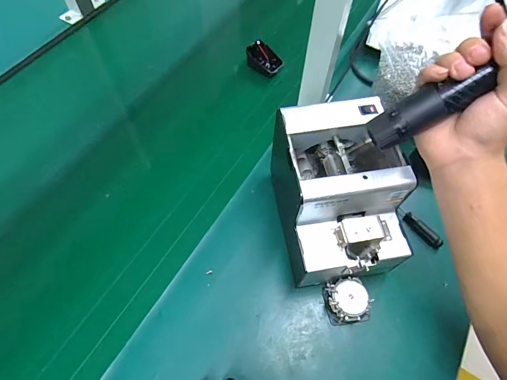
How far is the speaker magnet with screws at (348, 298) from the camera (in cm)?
40.5
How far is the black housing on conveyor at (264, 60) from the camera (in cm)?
62.1
